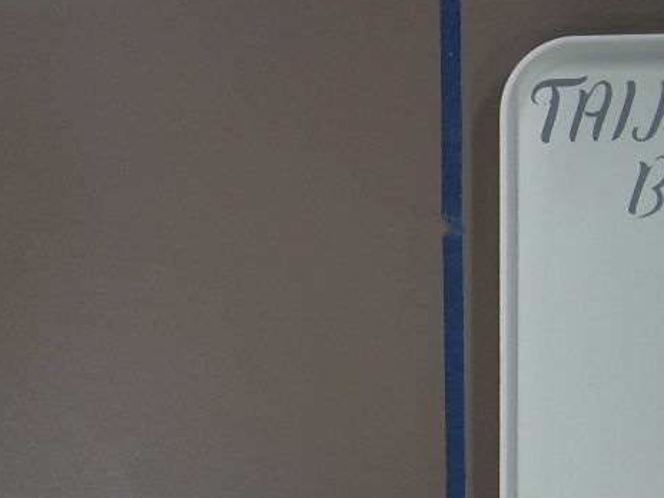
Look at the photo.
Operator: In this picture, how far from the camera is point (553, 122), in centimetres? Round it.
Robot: 33
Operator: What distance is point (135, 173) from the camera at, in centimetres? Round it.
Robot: 34
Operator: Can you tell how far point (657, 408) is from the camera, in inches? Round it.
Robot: 13
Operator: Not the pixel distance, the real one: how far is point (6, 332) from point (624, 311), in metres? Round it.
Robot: 0.32
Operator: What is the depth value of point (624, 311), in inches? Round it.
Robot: 13
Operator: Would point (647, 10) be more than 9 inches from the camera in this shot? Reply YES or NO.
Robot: YES
